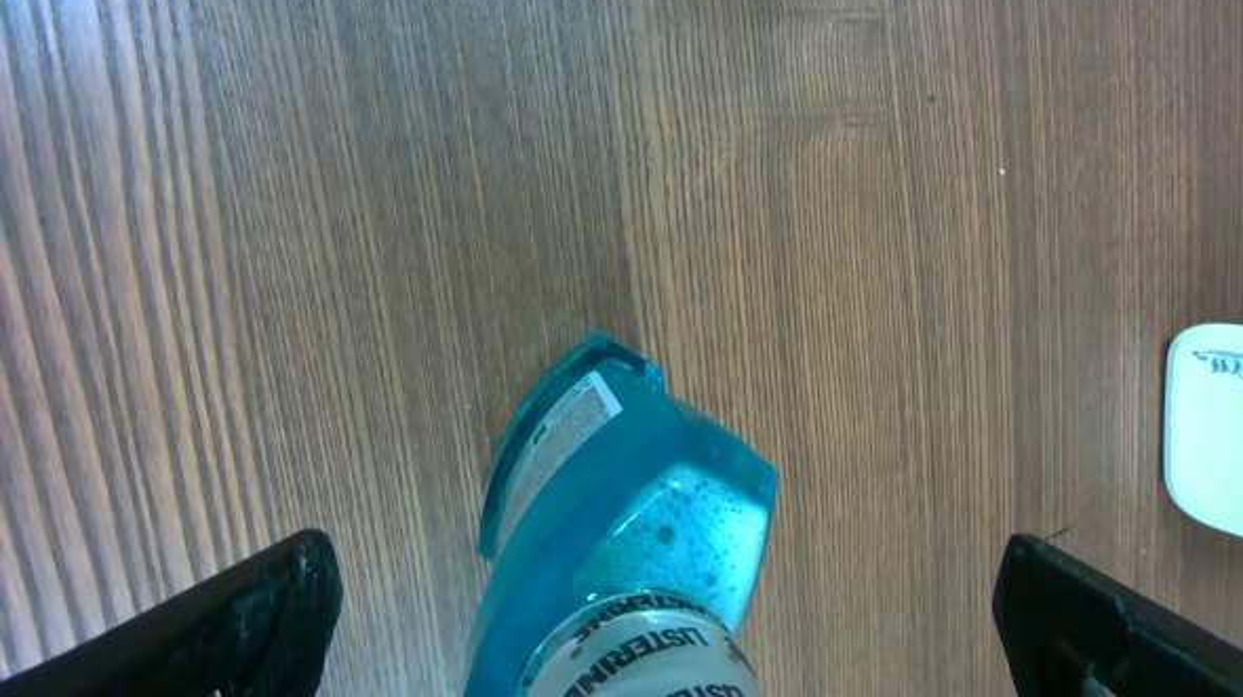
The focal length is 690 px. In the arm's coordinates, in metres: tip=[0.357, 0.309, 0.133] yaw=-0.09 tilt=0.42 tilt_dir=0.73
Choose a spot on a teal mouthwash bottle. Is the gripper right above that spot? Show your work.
Teal mouthwash bottle: pixel (628, 489)
Spot straight below the gripper: (649, 541)
Error right in the picture ≈ -0.003 m
Error up in the picture ≈ 0.007 m
Picture right, in the arm's axes = (cos(yaw), sin(yaw)) = (cos(-0.09), sin(-0.09)) = (0.996, -0.090)
Picture up, in the arm's axes = (-sin(yaw), cos(yaw)) = (0.090, 0.996)
Move = error right × picture right + error up × picture up = -0.003 × (0.996, -0.090) + 0.007 × (0.090, 0.996) = (-0.002, 0.007) m
New position = tip + move = (0.357, 0.309) + (-0.002, 0.007) = (0.355, 0.316) m
Length of the move = √((-0.002)² + 0.007²) = 0.007 m
Lined up (within 0.02 m)? 0.007 < 0.02, so yes
